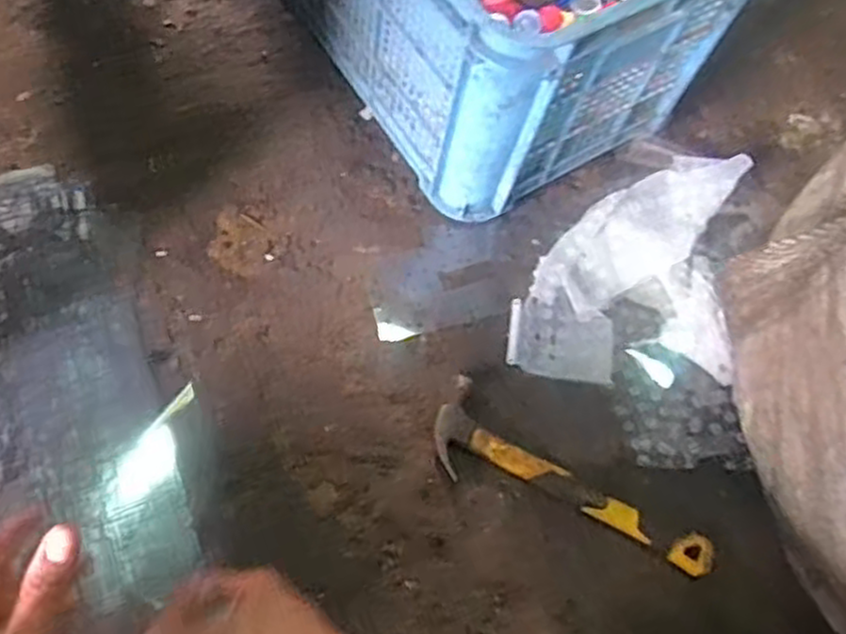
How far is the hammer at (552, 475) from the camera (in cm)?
75.0
